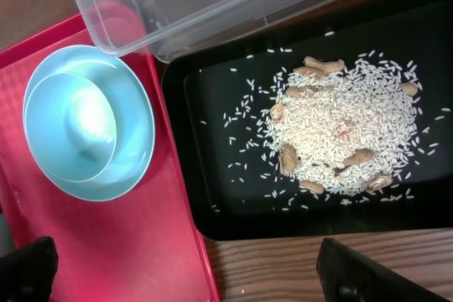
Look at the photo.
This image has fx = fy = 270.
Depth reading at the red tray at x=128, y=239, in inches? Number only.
14.2
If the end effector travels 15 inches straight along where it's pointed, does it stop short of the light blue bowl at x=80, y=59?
No
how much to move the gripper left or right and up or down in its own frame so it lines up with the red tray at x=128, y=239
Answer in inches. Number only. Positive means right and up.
-3.1, -7.3
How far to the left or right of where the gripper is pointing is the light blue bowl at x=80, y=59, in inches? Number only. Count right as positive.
-4.9
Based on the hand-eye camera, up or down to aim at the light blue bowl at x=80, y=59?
up
